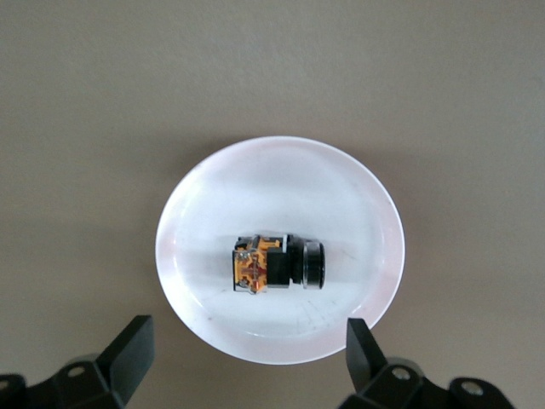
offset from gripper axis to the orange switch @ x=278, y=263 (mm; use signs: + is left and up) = [-15, +10]
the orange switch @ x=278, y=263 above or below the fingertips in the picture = above
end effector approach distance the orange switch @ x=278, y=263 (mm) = 72
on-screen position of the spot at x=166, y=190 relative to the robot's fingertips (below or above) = above
